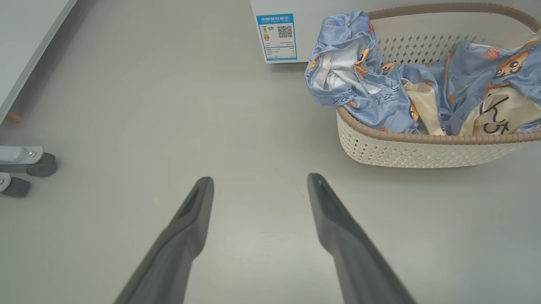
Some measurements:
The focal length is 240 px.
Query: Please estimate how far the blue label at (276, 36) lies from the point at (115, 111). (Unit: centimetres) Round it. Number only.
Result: 44
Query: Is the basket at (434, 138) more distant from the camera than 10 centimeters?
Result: Yes
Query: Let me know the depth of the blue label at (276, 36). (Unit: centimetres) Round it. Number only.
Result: 47
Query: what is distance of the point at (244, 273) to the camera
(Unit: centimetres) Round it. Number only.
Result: 39
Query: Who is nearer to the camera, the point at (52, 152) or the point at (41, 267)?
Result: point at (41, 267)
